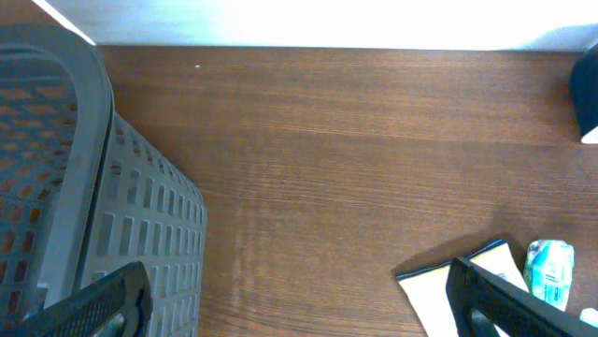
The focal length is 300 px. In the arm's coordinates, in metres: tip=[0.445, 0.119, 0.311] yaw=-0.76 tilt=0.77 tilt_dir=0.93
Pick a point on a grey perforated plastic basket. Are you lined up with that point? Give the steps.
Grey perforated plastic basket: at (123, 190)
Spot straight below the gripper: (327, 267)
Offset right in the image ≈ -0.139 m
Offset up in the image ≈ 0.054 m
Image right, in the arm's axes = (cos(yaw), sin(yaw)) = (cos(-0.76), sin(-0.76)) = (0.725, -0.689)
Image up, in the arm's axes = (-sin(yaw), cos(yaw)) = (0.689, 0.725)
Move = offset right × image right + offset up × image up = -0.139 × (0.725, -0.689) + 0.054 × (0.689, 0.725) = (-0.064, 0.135) m
Goal = tip + move = (0.445, 0.119) + (-0.064, 0.135) = (0.381, 0.254) m
Length of the move = √((-0.064)² + 0.135²) = 0.149 m
Lined up (within 0.02 m)? 0.149 ≥ 0.02, so no
